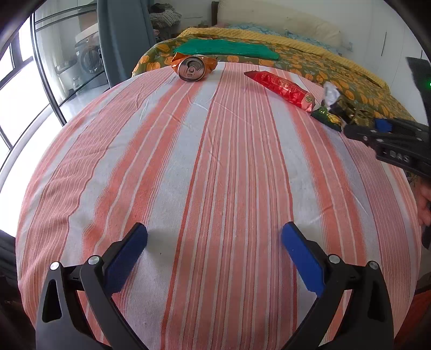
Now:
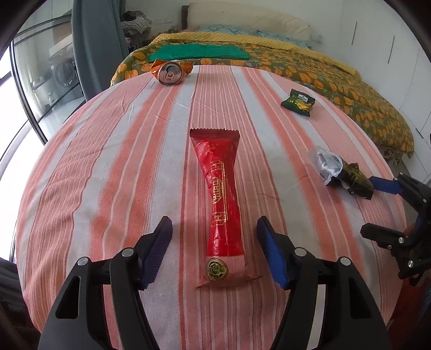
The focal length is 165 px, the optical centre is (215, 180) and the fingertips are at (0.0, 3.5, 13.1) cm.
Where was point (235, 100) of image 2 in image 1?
[260, 104]
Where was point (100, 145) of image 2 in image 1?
[106, 143]
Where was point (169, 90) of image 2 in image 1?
[189, 87]
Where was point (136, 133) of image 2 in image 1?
[145, 134]
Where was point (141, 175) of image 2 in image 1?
[142, 186]
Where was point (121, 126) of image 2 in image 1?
[131, 124]
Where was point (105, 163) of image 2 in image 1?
[108, 166]
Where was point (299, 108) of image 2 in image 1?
[330, 121]
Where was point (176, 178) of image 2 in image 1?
[180, 195]
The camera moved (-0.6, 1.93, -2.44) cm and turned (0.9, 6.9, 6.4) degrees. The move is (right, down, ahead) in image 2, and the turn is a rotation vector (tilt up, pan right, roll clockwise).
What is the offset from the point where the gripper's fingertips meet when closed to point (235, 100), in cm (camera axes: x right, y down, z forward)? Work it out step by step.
Match in image 1: (260, 104)
Lens distortion: too large to triangulate
Depth by eye ≈ 24.7 cm
Right of the camera ≈ 3.3 cm
Down from the camera ≈ -13.2 cm
Offset = (right, down, depth) - fingertips = (3.3, -13.2, 24.7) - (0.0, 3.5, 13.1) = (3.3, -16.7, 11.6) cm
Between the fingers? no
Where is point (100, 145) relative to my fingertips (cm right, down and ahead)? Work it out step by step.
Match in image 1: (106, 143)
Lens distortion: too large to triangulate
Depth by eye ≈ 17.4 cm
Right of the camera ≈ -14.9 cm
Down from the camera ≈ -4.6 cm
Offset = (right, down, depth) - fingertips = (-14.9, -4.6, 17.4) - (0.0, 3.5, 13.1) = (-14.9, -8.1, 4.3) cm
Between the fingers? no
